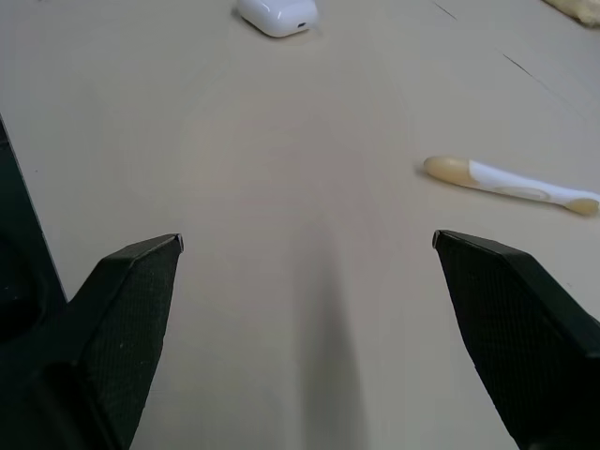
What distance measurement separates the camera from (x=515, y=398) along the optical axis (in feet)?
0.220

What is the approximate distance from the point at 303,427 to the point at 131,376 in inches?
2.93

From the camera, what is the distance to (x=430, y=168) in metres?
0.205

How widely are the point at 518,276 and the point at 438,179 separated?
6.16 inches

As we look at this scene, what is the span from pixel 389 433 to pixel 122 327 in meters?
0.102

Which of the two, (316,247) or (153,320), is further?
(316,247)

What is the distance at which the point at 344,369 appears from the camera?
13.7 centimetres

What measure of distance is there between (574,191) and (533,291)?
0.638ft

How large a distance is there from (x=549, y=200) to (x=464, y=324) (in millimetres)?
170

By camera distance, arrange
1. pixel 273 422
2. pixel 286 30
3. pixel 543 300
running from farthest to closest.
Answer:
pixel 286 30 > pixel 273 422 > pixel 543 300

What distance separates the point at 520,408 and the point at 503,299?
1.9cm

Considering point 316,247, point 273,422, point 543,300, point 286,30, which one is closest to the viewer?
point 543,300

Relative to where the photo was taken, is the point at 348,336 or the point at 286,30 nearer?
the point at 348,336

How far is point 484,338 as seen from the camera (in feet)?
0.251

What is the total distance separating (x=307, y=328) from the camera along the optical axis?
0.472ft

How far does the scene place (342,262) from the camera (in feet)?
0.539

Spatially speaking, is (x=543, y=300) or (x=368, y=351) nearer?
(x=543, y=300)

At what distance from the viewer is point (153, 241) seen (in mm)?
96

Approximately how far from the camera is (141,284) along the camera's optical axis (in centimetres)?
7.4

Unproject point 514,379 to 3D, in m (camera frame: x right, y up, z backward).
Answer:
(0.041, -0.029, -0.067)

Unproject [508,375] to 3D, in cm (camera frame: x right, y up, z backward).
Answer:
(4.1, -2.9, -6.9)

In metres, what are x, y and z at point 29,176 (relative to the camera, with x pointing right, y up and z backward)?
(-0.113, 0.020, -0.156)

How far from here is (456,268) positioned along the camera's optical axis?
0.298 feet
